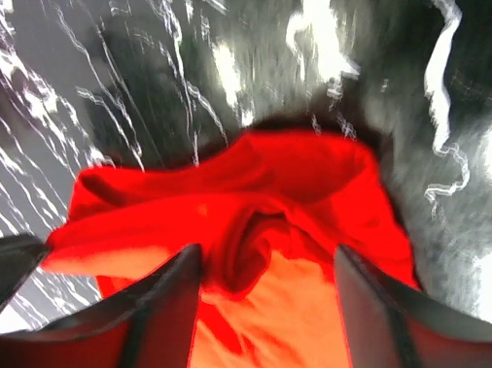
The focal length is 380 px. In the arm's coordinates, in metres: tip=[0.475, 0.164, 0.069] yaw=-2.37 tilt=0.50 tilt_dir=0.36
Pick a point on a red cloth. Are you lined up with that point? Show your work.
Red cloth: pixel (269, 207)
Going straight down, the gripper lands at: (295, 211)
Offset right in the picture ~ -0.011 m
Offset up in the picture ~ 0.001 m
Picture right, in the arm's axes = (cos(yaw), sin(yaw)) = (cos(-2.37), sin(-2.37)) = (-0.717, -0.697)
Picture up, in the arm's axes = (-sin(yaw), cos(yaw)) = (0.697, -0.717)
Move = offset right * picture right + offset up * picture up = -0.011 * (-0.717, -0.697) + 0.001 * (0.697, -0.717) = (0.009, 0.007) m
New position = tip + move = (0.475, 0.164) + (0.009, 0.007) = (0.484, 0.171) m
Length of the move = sqrt(0.009**2 + 0.007**2) = 0.011 m
Lined up (within 0.02 m)? 0.011 < 0.02, so yes
